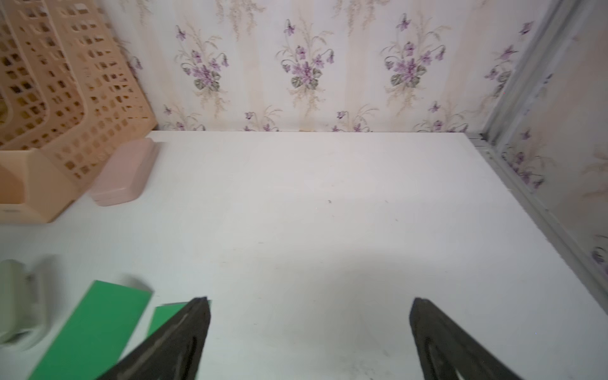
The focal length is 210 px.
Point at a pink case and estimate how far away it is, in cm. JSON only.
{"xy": [119, 184], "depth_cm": 37.4}
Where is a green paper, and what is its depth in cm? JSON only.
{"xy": [89, 343], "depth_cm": 22.5}
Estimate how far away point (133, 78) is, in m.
0.49
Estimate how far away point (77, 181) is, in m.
0.38
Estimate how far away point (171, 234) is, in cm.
32.9
